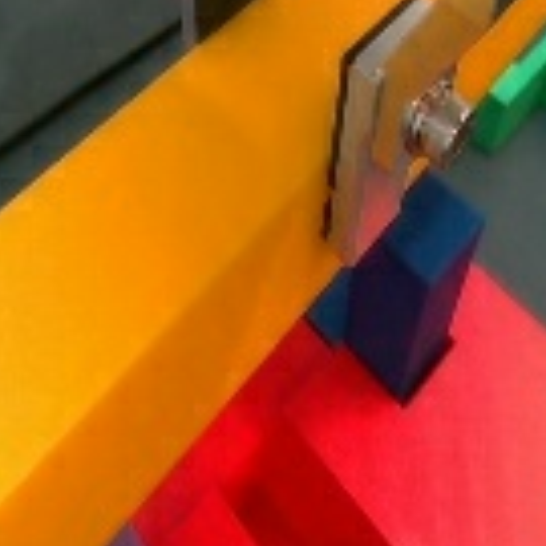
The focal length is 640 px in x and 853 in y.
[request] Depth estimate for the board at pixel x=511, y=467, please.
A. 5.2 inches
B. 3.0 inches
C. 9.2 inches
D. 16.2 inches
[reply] C
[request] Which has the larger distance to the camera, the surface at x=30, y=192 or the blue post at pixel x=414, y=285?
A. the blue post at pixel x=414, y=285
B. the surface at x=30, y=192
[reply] A
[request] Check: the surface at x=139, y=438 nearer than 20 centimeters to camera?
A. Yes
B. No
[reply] A
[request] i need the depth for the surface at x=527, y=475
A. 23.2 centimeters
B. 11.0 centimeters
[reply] A
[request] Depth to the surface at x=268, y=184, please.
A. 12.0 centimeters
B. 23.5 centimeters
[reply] A
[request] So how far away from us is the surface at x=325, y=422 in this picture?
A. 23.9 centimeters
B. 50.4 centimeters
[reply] A
